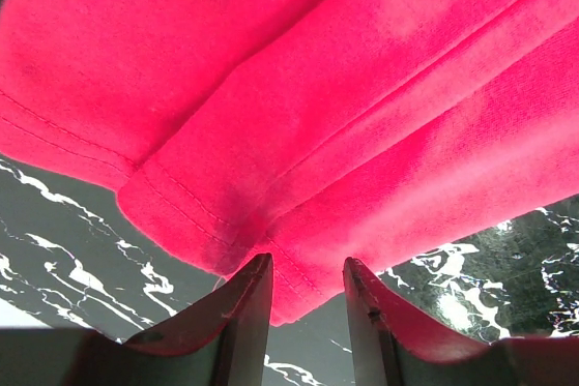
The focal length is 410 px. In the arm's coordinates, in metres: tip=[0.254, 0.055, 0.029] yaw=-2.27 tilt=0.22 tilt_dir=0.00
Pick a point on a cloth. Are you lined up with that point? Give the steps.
Cloth: pixel (317, 114)
Going straight down, the gripper lands at: (309, 259)
Offset right in the image ≈ 0.002 m
Offset up in the image ≈ 0.058 m
Image right, in the arm's axes = (cos(yaw), sin(yaw)) = (cos(-2.27), sin(-2.27)) = (-0.644, -0.765)
Image up, in the arm's axes = (-sin(yaw), cos(yaw)) = (0.765, -0.644)
Move = offset right * image right + offset up * image up = 0.002 * (-0.644, -0.765) + 0.058 * (0.765, -0.644) = (0.043, -0.039) m
Target = tip + move = (0.254, 0.055) + (0.043, -0.039) = (0.297, 0.016) m
Length of the move = sqrt(0.043^2 + (-0.039)^2) = 0.058 m
Lined up (within 0.02 m)? 0.058 >= 0.02, so no
